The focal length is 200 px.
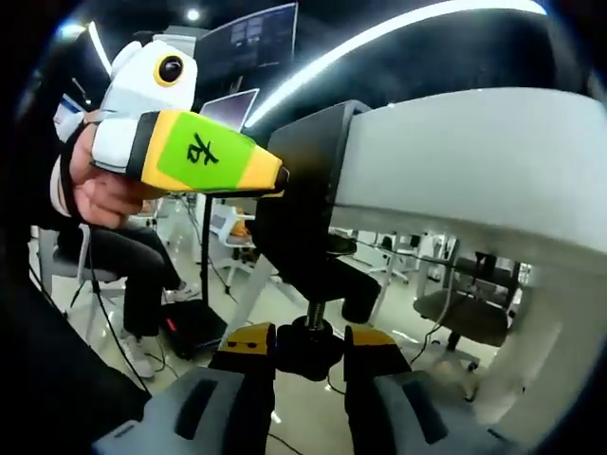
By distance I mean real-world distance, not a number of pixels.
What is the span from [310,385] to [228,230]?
108.6 centimetres

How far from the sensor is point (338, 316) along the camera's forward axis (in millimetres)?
1355

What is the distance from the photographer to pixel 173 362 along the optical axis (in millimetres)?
548

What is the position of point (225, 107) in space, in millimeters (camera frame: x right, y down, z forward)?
(-373, -516, 686)

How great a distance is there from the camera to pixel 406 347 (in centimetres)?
98.7

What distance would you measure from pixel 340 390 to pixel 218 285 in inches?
46.92

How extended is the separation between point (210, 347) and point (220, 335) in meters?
0.091

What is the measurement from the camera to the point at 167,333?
670 mm

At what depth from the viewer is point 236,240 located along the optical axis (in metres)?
1.378

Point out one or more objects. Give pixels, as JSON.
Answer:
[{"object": "round black knob", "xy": [308, 342]}, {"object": "shiny floor", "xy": [285, 404]}, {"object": "white desk", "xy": [474, 160]}]

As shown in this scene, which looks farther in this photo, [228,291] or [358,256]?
[358,256]

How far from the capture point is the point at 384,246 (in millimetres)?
2374

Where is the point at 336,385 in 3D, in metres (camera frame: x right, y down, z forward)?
(0.104, 0.687, 0.672)

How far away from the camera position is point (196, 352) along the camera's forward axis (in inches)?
25.26

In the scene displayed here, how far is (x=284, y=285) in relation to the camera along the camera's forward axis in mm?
1751

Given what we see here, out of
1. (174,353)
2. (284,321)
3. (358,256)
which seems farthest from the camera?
(358,256)

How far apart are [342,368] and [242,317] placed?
55.2 centimetres

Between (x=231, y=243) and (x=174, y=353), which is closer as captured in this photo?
(x=174, y=353)
